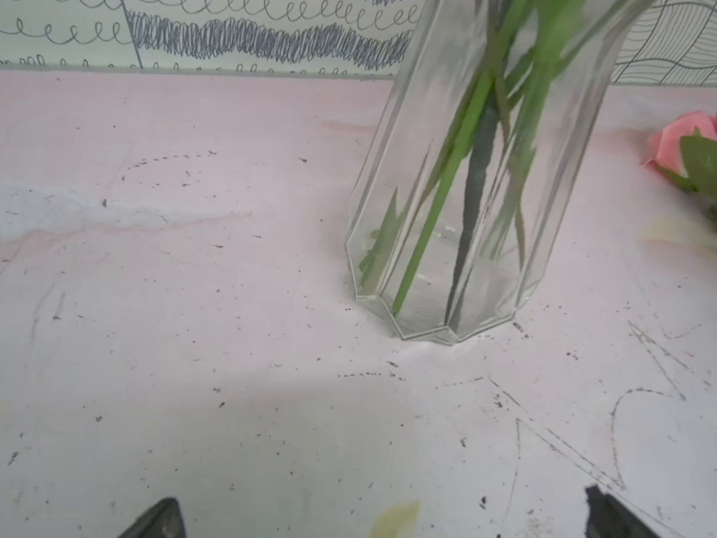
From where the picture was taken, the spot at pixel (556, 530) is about 17.4 centimetres away.
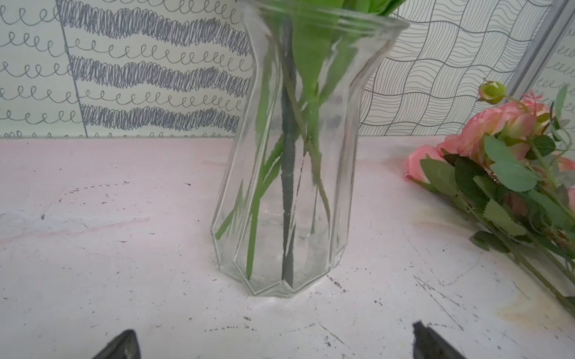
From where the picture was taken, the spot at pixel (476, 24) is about 51.1 centimetres away.
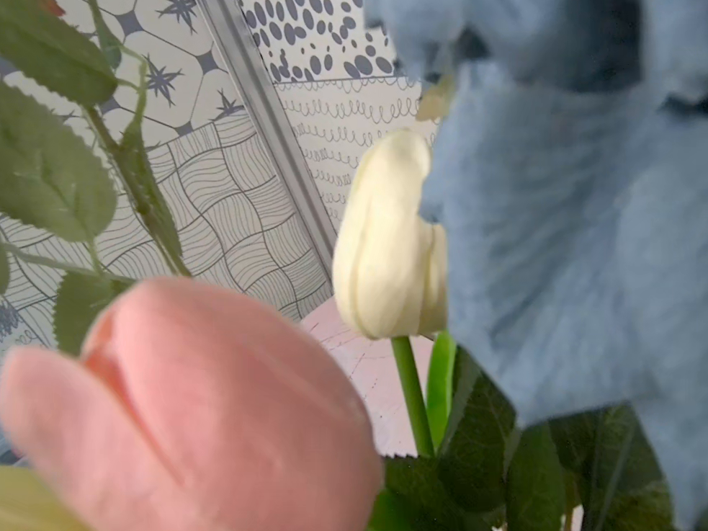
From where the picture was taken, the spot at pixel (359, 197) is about 9.3 centimetres away.
